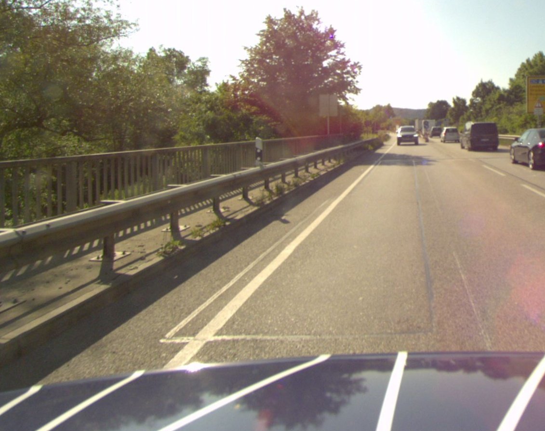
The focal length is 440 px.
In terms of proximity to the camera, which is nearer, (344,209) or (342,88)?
(344,209)

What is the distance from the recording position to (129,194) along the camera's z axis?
25.7 feet

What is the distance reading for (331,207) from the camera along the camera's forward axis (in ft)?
31.4

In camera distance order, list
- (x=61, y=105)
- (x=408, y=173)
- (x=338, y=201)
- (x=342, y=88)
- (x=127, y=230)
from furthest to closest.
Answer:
(x=342, y=88) > (x=408, y=173) > (x=61, y=105) > (x=338, y=201) > (x=127, y=230)

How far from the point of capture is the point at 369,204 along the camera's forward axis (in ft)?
31.3

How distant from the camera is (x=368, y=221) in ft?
25.8

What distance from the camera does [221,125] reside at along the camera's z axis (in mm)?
26129

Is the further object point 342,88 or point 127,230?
point 342,88

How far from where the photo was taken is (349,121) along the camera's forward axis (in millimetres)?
30754

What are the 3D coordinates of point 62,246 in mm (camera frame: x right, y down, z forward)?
(-1625, 198, 4409)

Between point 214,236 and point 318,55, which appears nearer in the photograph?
point 214,236

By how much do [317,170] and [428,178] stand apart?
404 centimetres

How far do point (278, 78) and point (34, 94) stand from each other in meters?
17.9

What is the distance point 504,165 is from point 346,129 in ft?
52.3

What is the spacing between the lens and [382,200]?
9887 mm

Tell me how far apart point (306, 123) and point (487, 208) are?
23.0 meters

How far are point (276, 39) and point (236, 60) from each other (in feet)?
10.1

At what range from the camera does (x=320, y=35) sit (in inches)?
1125

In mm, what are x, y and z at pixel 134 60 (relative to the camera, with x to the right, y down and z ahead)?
(-3621, -4269, 13063)

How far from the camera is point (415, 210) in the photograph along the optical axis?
8444 millimetres

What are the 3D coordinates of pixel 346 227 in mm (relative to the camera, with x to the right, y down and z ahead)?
(1278, 221, 7579)

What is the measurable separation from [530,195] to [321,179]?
20.4ft

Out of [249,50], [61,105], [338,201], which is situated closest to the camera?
[338,201]
